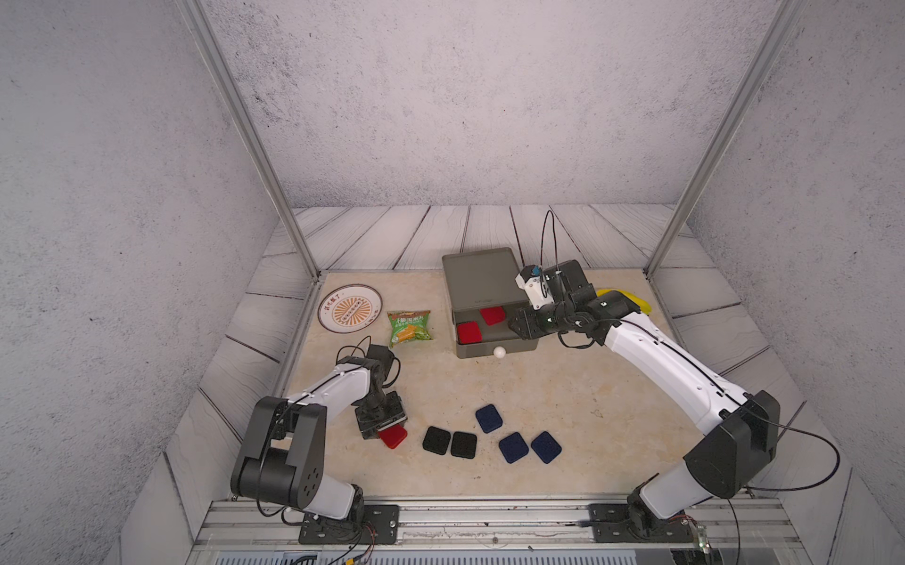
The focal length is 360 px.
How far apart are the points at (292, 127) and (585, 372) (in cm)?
100.3
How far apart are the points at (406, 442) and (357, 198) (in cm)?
70.2
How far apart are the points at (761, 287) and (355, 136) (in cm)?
104.7
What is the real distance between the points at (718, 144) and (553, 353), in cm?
68.8
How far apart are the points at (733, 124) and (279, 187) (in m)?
1.197
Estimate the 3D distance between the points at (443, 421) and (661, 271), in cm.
90.3
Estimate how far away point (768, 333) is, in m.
0.800
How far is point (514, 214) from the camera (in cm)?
110.9
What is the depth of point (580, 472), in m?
0.820
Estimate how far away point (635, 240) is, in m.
1.186
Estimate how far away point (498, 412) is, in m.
0.904
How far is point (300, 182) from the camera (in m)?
1.016
